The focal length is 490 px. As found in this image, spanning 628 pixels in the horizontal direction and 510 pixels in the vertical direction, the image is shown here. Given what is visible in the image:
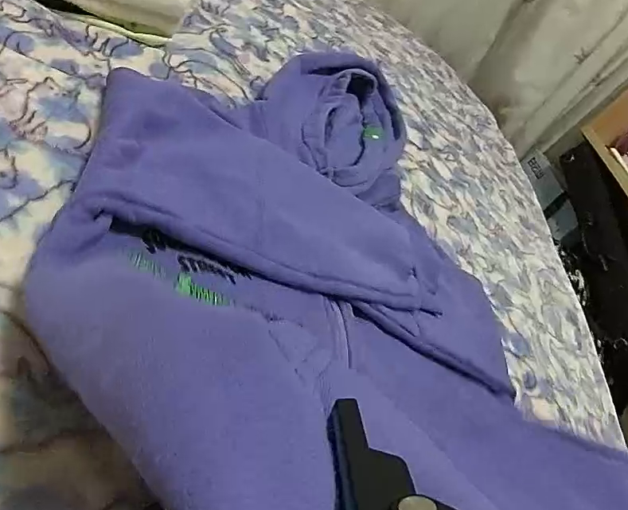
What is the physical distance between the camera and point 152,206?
0.283m

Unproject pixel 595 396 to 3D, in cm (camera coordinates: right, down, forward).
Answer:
(52.0, 24.8, 76.5)

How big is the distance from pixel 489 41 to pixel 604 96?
1.492 feet

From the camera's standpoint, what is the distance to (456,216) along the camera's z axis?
771mm

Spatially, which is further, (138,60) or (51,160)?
(138,60)

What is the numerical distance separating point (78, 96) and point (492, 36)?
1.484m

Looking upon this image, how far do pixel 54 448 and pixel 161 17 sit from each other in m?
0.479

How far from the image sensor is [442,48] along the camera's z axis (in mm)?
1528

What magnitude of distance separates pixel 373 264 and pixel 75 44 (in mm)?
368

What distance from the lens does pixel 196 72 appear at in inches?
21.16

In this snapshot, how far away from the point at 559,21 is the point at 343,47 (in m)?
0.916

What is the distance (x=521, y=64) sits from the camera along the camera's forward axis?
1412mm

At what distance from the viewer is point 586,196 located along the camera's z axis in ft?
4.403

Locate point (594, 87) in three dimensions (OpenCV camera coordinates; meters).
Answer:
(0.967, -0.588, 1.419)

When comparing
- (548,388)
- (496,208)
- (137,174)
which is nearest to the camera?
(137,174)

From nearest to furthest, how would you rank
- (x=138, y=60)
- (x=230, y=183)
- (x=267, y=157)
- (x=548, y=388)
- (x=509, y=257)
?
1. (x=230, y=183)
2. (x=267, y=157)
3. (x=138, y=60)
4. (x=548, y=388)
5. (x=509, y=257)

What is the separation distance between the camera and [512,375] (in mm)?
594

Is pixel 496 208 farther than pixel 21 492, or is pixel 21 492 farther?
pixel 496 208

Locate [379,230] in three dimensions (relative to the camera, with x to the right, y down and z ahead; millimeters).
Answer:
(60, -23, 446)

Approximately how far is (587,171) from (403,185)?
39.42 inches

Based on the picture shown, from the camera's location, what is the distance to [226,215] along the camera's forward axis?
0.327 m

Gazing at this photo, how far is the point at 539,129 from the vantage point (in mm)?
1525

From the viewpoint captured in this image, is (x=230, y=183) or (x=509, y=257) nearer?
(x=230, y=183)
